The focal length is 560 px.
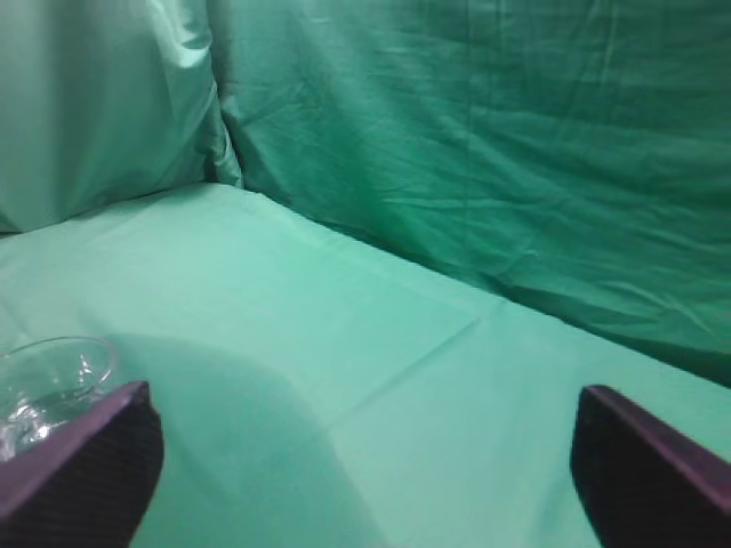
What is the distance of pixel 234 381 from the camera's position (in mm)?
460

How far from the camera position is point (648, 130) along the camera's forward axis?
43.4 cm

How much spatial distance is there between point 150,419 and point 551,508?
0.296 m

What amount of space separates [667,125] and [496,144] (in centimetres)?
15.2

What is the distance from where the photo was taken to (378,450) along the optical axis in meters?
0.388

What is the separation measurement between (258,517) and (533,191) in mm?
358

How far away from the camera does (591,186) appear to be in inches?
18.94

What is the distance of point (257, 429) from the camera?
41.2 cm

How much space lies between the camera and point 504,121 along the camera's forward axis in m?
0.521

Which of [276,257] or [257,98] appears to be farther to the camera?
[257,98]

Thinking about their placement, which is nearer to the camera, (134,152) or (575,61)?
(575,61)

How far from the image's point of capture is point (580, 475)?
11.4cm

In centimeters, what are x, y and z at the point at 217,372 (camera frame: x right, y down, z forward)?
(-12.6, 10.0, 47.1)

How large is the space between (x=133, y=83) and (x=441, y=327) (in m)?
0.545

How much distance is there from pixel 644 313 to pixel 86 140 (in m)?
0.706

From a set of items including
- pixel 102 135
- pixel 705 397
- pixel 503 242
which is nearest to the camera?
pixel 705 397

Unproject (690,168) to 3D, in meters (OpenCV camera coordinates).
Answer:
(0.239, -0.064, 0.420)

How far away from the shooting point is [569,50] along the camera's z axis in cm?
46.0

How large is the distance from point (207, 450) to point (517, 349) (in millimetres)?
262

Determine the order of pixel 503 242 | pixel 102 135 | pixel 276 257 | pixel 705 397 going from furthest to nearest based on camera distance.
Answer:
pixel 102 135 → pixel 276 257 → pixel 503 242 → pixel 705 397

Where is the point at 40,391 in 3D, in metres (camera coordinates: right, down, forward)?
(-0.258, 0.108, 0.445)

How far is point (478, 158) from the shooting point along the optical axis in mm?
554

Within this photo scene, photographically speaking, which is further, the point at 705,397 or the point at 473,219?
the point at 473,219
